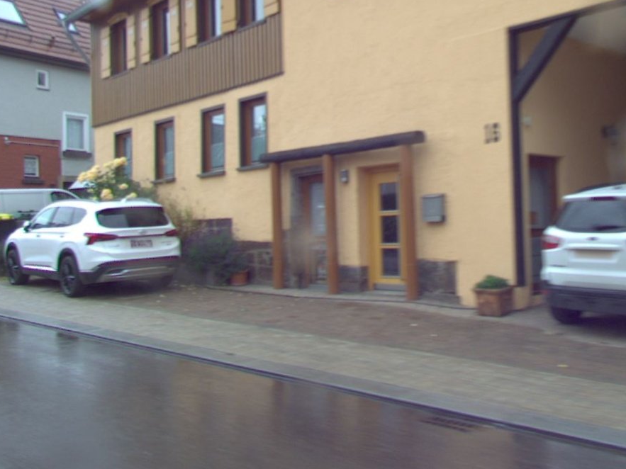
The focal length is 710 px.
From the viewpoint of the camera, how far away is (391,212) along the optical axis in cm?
1129

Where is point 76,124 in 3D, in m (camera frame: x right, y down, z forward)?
(-9.02, -4.15, 27.96)

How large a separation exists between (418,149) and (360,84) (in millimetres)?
1702

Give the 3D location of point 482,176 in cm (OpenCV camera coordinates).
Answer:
(237, -78, 968)

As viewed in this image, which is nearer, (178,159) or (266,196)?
(266,196)

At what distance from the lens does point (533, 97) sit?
9.71 metres

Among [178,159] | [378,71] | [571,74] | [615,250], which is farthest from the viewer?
[178,159]

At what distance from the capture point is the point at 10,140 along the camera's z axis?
25.7 m

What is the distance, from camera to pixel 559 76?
33.2 feet

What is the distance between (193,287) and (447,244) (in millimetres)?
5540

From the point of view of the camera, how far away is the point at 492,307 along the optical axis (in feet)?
30.0

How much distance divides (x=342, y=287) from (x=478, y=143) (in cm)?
350

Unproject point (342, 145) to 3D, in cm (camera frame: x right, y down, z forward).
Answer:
(50, -140, 1140)

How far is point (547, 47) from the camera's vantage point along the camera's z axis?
8.97 metres

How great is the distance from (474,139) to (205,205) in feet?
22.8

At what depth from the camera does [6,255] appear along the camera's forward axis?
15.0 m

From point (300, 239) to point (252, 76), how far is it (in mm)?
3293

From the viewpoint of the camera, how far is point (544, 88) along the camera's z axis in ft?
32.4

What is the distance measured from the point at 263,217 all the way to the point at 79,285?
335 cm

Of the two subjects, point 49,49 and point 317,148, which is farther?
point 49,49

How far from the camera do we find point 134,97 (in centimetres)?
1713

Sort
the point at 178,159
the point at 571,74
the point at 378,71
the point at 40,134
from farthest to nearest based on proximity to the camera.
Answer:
the point at 40,134
the point at 178,159
the point at 378,71
the point at 571,74

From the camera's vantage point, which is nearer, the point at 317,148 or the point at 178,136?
the point at 317,148
